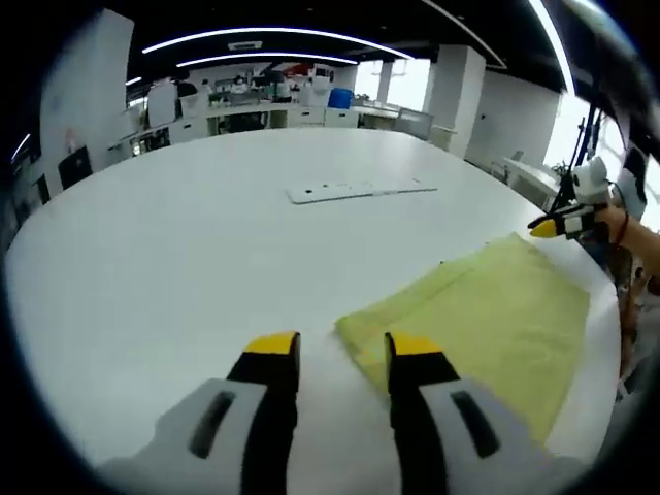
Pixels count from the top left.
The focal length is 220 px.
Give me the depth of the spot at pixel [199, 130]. 1.484 m
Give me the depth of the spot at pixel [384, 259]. 0.226 m
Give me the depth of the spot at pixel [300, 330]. 0.152 m
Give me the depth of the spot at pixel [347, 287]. 0.191 m
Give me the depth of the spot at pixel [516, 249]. 0.268 m
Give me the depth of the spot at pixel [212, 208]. 0.266 m
